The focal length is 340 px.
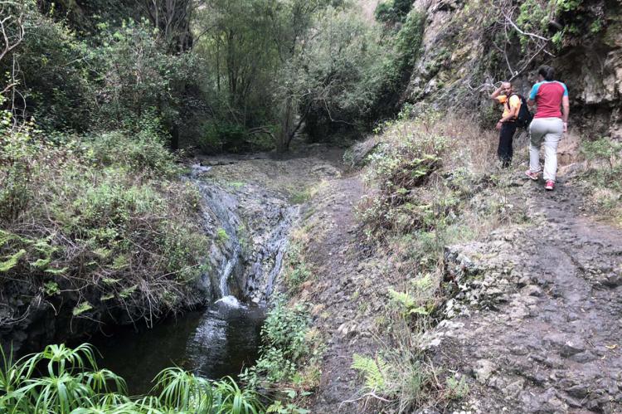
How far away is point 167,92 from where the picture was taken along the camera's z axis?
12742mm

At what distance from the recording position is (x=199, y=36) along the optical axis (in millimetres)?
17047

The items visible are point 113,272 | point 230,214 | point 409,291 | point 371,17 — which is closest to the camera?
point 409,291

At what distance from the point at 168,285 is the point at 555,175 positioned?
23.8ft

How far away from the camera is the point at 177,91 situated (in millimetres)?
14336

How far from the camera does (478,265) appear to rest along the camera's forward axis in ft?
13.5

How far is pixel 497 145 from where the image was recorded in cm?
761

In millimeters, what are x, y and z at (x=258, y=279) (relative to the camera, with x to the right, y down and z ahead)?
(-1430, 1959, 9164)

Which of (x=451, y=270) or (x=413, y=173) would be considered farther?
(x=413, y=173)

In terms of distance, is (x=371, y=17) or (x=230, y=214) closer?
(x=230, y=214)

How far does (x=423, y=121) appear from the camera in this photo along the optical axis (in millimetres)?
10133

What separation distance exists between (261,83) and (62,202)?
16.4 m

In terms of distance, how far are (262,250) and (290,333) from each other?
4740mm

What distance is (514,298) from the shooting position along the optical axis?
12.2 ft

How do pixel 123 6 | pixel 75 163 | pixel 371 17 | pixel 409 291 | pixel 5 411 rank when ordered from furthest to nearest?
pixel 371 17, pixel 123 6, pixel 75 163, pixel 409 291, pixel 5 411

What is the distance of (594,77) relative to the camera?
6223 millimetres

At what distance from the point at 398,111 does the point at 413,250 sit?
12.2m

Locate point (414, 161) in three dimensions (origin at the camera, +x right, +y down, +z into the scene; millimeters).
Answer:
(2228, -984, 7281)

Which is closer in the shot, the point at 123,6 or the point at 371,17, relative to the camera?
the point at 123,6

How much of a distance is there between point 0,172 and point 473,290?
7.22 metres

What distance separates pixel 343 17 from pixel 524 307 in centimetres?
1674

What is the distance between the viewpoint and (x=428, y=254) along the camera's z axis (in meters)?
5.15

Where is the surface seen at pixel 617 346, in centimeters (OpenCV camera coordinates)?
(272, 124, 299)
